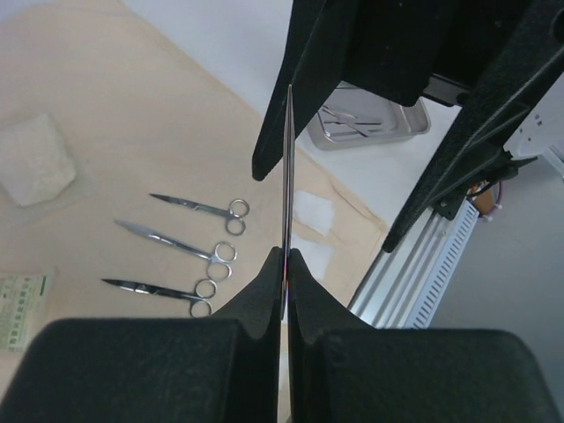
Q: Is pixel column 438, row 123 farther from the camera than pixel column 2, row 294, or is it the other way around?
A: pixel column 438, row 123
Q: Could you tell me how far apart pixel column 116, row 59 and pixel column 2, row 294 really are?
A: 33.5 cm
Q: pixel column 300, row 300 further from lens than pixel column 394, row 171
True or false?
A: false
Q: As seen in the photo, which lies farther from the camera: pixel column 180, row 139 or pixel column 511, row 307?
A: pixel column 511, row 307
